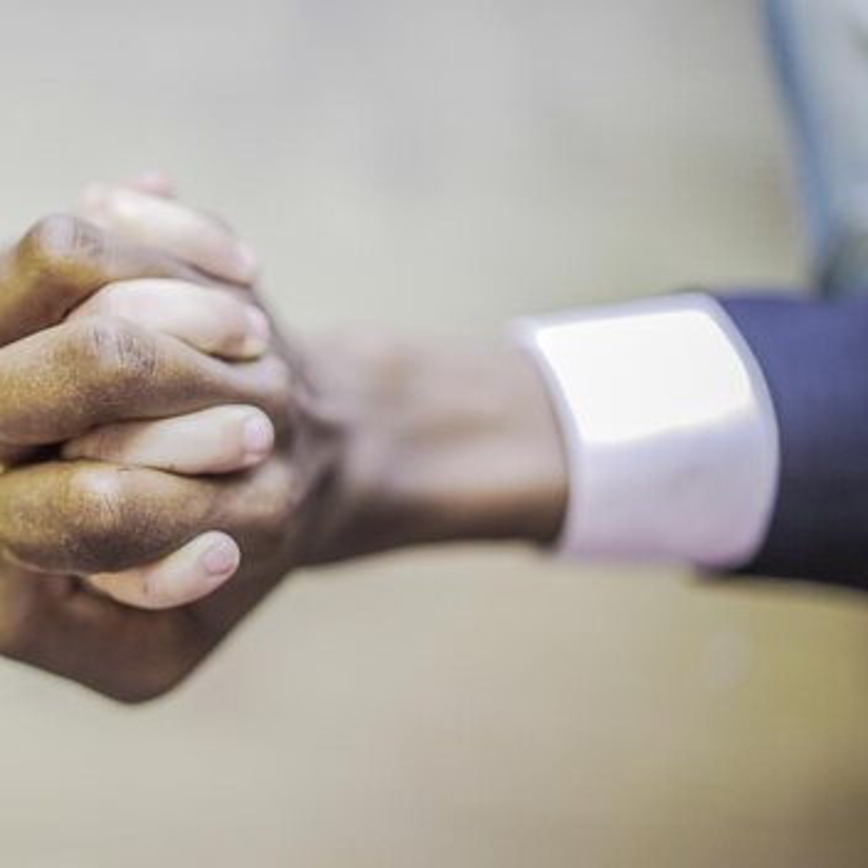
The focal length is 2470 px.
Question: What's the distance to the white shirt cuff from the camera position?
Answer: ~614 millimeters

Question: What's the distance to point (595,639) from the camera position?
Answer: ~870 millimeters

Question: What's the distance to point (541,667) from the camera position?
Answer: ~866 millimeters

